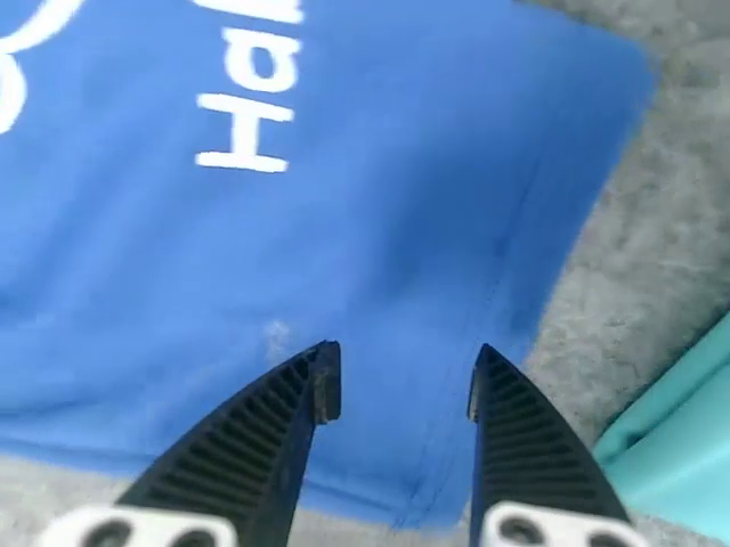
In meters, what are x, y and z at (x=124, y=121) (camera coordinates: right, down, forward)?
(-0.064, -0.039, 0.131)

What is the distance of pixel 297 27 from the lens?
0.122 m

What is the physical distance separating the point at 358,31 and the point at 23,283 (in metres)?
0.118

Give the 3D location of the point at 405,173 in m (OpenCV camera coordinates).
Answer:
(0.008, -0.026, 0.135)

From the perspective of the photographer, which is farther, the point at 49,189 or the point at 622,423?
the point at 622,423

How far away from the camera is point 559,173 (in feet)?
0.441

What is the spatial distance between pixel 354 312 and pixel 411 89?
2.53 inches

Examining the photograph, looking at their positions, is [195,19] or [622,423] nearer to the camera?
[195,19]

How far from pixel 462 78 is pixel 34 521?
21.5 cm

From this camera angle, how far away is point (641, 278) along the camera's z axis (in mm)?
146

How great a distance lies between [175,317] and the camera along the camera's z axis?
0.505 feet

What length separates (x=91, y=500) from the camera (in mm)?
185

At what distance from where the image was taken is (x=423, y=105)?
0.128 metres

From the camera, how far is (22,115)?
5.14 inches

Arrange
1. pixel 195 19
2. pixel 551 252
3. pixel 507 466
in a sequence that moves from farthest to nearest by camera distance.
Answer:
pixel 551 252
pixel 195 19
pixel 507 466

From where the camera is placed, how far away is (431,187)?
136 mm

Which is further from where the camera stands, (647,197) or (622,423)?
(622,423)

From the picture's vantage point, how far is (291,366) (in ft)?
0.395

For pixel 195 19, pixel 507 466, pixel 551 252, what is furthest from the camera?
pixel 551 252

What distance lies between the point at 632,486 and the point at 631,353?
0.040 meters

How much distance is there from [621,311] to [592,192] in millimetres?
38

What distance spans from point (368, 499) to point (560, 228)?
11.5 centimetres

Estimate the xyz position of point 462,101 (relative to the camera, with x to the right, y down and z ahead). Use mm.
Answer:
(21, -43, 128)
